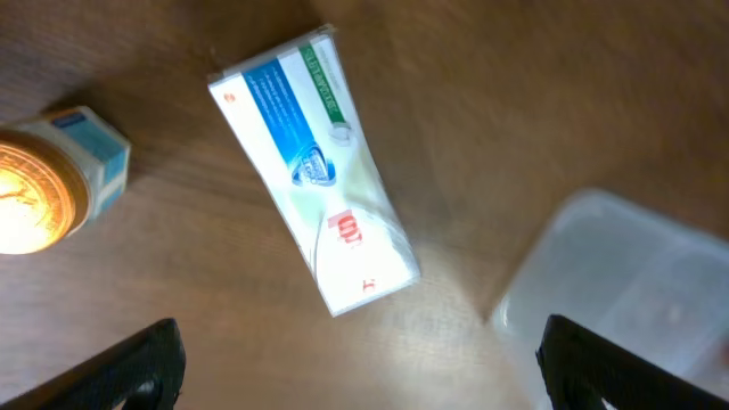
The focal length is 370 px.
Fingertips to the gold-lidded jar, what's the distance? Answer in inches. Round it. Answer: 5in
